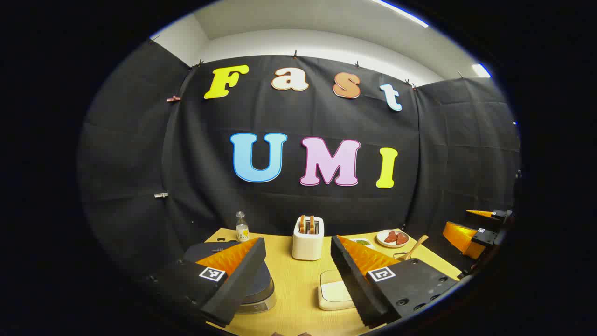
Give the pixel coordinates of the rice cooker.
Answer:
(254, 284)

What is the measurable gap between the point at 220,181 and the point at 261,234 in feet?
1.430

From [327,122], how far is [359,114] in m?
0.235

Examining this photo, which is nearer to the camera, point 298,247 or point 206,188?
point 298,247

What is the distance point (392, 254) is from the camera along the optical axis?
51.0cm

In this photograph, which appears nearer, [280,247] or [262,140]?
[280,247]

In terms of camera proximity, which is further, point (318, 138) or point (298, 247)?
point (318, 138)

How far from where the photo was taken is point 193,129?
75.3 cm

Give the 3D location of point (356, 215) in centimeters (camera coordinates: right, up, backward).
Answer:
(34.9, -31.2, -83.5)

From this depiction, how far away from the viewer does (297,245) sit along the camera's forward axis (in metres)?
0.536

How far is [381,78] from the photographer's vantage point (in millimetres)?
817

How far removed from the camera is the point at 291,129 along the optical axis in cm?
82.8

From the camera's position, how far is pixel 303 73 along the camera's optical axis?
804mm

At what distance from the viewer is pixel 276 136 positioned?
825mm

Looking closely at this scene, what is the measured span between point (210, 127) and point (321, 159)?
0.738 m

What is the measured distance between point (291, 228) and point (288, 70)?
1.170m

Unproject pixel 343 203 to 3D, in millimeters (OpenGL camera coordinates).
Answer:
(258, -218, -835)

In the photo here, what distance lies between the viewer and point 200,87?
2.429 feet

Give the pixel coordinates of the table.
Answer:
(298, 289)
